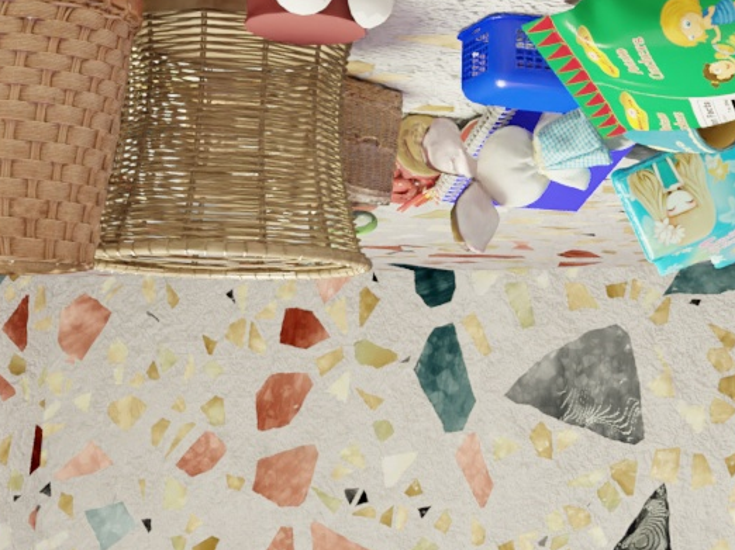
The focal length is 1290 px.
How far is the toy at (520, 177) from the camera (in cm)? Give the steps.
Opposite edges: (420, 145), (633, 145)
Physical size ≈ 20.2 cm
Size in the image = 633 - 420 = 213 px
Depth = focal length × physical size / size in the image = 1290 × 20.2 / 213 = 122.3 cm
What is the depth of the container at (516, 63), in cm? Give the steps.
Opposite edges: (464, 95), (572, 95)
Physical size ≈ 8.7 cm
Size in the image = 572 - 464 = 108 px
Depth = focal length × physical size / size in the image = 1290 × 8.7 / 108 = 103.9 cm
